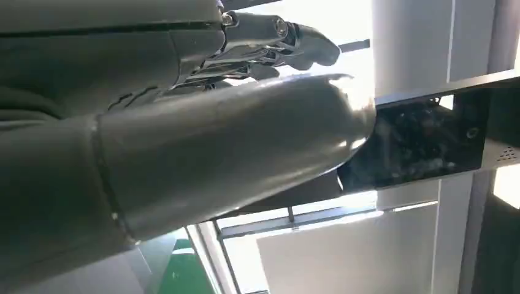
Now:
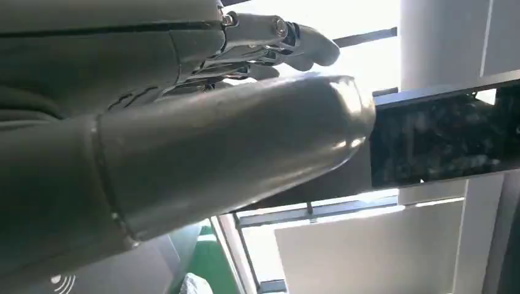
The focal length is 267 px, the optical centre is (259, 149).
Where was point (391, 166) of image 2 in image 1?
[359, 170]
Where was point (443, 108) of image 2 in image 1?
[401, 115]
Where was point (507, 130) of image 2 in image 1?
[459, 134]
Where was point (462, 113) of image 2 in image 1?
[418, 118]
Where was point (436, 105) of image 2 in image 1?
[395, 112]
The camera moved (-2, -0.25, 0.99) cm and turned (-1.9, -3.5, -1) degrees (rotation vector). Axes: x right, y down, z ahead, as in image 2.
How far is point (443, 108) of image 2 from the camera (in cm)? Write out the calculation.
Match in image 1: (401, 115)
Lens distortion: small
Without the rotation = (401, 115) rotated by (1.9, 3.5, 1) degrees = (424, 107)
Shift in x = 424 - 443 = -19 px
Pixels from centre = 424 - 259 = 165 px
Depth = (focal length × move right - pixels from centre × move ahead) / shift = (267 × (-2) - 165 × 0.99) / (-19) = (-534 - 163.35) / (-19) = -697.35 / (-19) = 36.7 cm
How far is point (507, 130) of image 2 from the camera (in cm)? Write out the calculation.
Match in image 1: (459, 134)
Lens distortion: small
Without the rotation = (459, 134) rotated by (1.9, 3.5, 1) degrees = (487, 128)
Shift in x = 487 - 507 = -20 px
Pixels from centre = 487 - 259 = 228 px
Depth = (focal length × move right - pixels from centre × move ahead) / shift = (267 × (-2) - 228 × 0.99) / (-20) = (-534 - 225.72) / (-20) = -759.72 / (-20) = 38.0 cm
